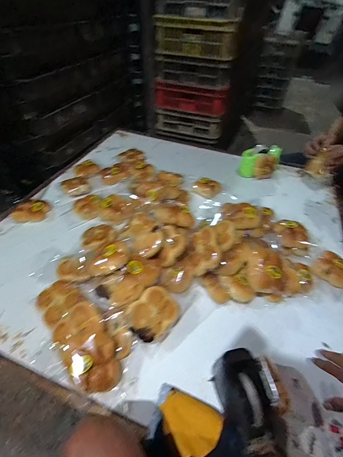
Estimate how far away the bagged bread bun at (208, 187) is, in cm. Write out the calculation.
Edge pixels: (195, 181), (218, 193)
Actual span ≈ 11.2 cm
Span in the image = √((218 - 195)² + (193 - 181)²) = 26 px
Focal length ≈ 240 px
Depth = focal length · actual span / span in the image = 240 · 11.2 / 26 = 103.4 cm
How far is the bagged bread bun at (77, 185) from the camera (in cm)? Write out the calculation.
Edge pixels: (60, 186), (91, 186)
Actual span ≈ 12.6 cm
Span in the image = 91 - 60 = 31 px
Depth = focal length · actual span / span in the image = 240 · 12.6 / 31 = 97.5 cm
